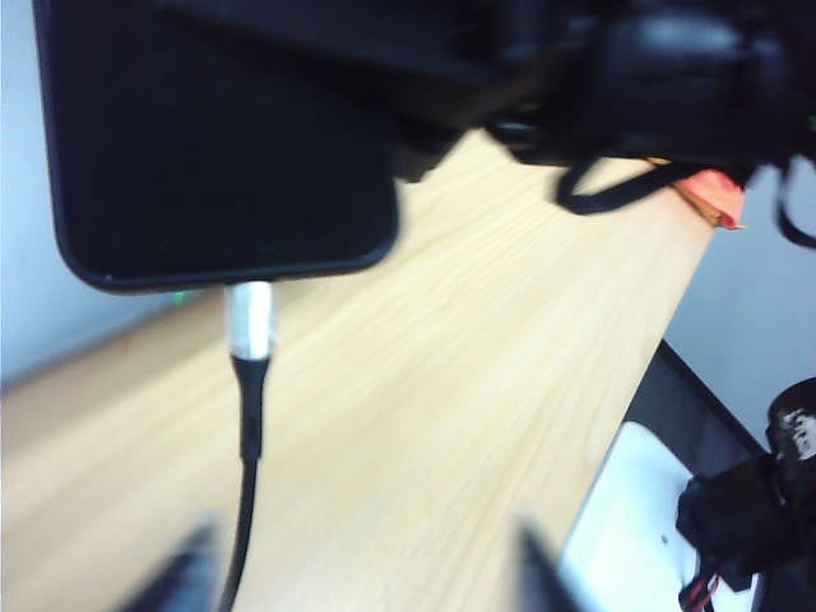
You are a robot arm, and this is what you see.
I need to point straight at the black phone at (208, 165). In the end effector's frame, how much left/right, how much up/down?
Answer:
left: 4 cm / up: 4 cm
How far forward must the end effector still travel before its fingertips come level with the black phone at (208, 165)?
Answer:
7 cm
